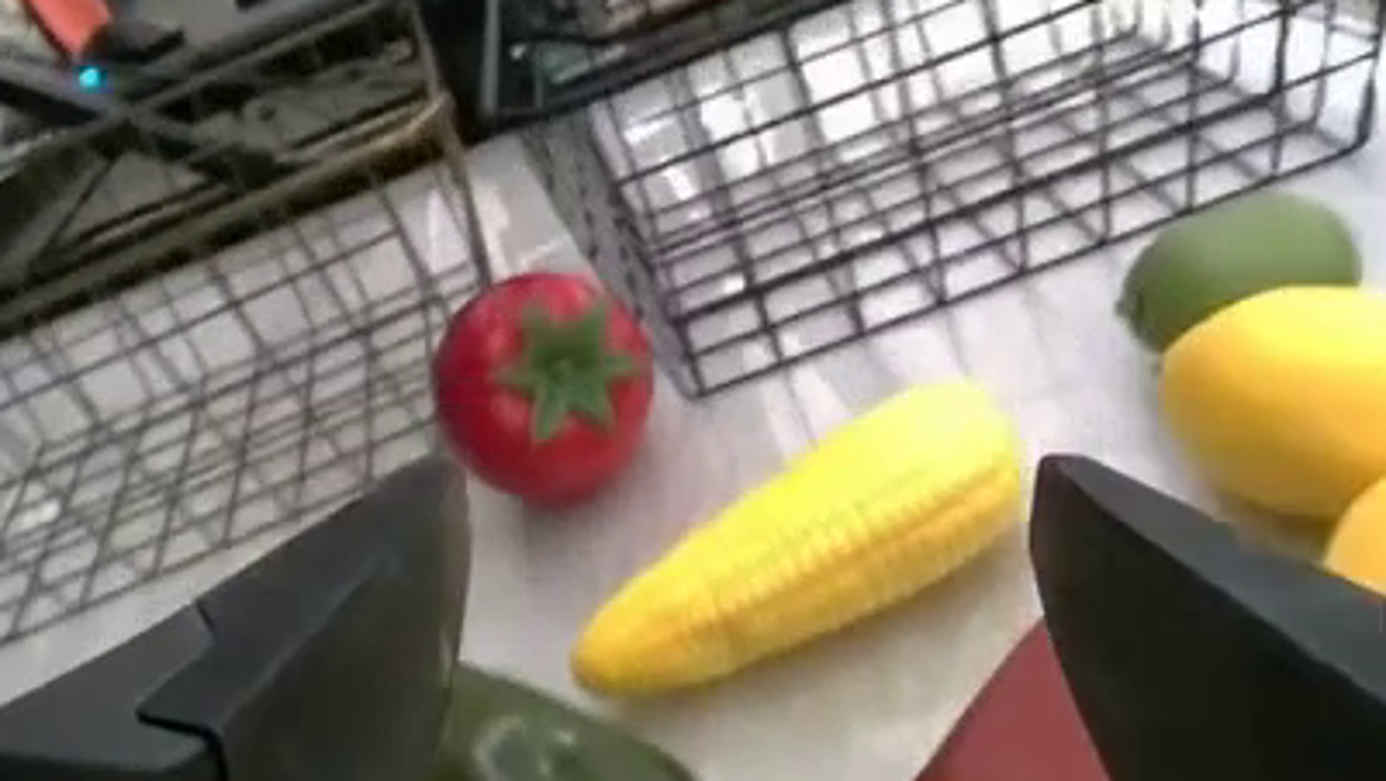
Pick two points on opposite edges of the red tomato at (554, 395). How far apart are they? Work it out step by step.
True span: about 6.7 cm
Edges: (467, 308), (623, 464)
Span in pixels = sqrt((623 - 467)^2 + (464 - 308)^2) = 221 px
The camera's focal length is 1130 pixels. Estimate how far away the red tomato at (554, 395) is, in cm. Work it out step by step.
Distance from the camera = focal length * true span / span in pixels = 1130 * 6.7 / 221 = 34.3 cm
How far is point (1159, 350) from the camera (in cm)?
30.5
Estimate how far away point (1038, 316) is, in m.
0.361
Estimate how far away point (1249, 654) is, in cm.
7.3
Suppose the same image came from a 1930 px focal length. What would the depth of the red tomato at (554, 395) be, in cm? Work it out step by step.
Distance from the camera = focal length * true span / span in pixels = 1930 * 6.7 / 221 = 58.5 cm
